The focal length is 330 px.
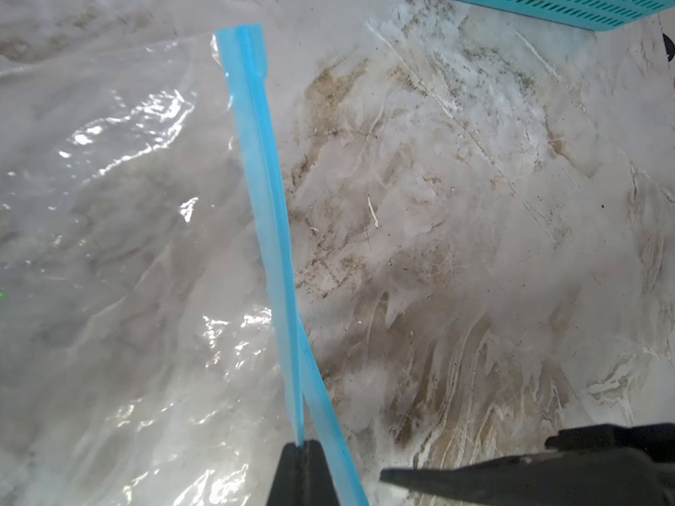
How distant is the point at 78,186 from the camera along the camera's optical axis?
137 millimetres

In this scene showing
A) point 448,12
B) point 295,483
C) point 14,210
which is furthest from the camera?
point 448,12

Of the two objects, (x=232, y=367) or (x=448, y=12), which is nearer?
(x=232, y=367)

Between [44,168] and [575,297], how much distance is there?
390mm

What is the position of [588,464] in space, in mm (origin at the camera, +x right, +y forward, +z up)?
(80, 114, -64)

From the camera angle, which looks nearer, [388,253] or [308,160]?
[308,160]

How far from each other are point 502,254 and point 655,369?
0.818ft

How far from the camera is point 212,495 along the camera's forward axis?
0.148m

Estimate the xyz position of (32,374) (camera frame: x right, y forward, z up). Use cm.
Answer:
(-12.4, 11.9, -4.6)

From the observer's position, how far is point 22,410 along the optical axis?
0.382 ft

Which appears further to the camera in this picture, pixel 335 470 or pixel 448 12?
pixel 448 12

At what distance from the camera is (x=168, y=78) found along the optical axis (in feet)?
0.534

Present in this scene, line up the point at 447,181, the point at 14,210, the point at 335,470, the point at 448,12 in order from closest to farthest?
1. the point at 14,210
2. the point at 335,470
3. the point at 447,181
4. the point at 448,12

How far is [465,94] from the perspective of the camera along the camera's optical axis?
0.907 feet

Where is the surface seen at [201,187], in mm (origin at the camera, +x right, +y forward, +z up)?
(-70, 164, 31)

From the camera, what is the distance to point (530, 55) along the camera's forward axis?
1.068 feet

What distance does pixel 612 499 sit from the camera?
0.357 feet

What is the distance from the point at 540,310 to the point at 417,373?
0.137 metres

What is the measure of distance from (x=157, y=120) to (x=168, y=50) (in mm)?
35

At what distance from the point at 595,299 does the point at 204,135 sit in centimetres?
36.1

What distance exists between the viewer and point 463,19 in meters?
0.286

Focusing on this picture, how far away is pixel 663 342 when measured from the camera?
1.294ft

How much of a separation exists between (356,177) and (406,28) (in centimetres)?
11.5
